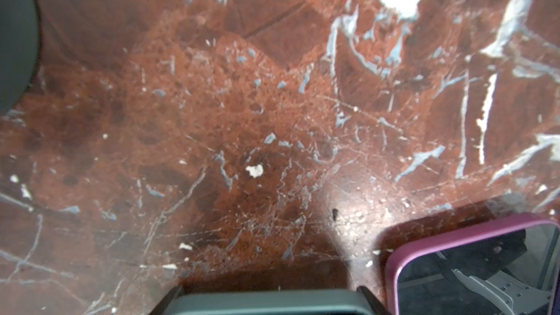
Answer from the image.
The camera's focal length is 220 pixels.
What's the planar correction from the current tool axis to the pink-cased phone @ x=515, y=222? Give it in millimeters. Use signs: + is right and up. [+98, +32]
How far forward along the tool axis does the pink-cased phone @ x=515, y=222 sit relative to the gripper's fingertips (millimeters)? 8
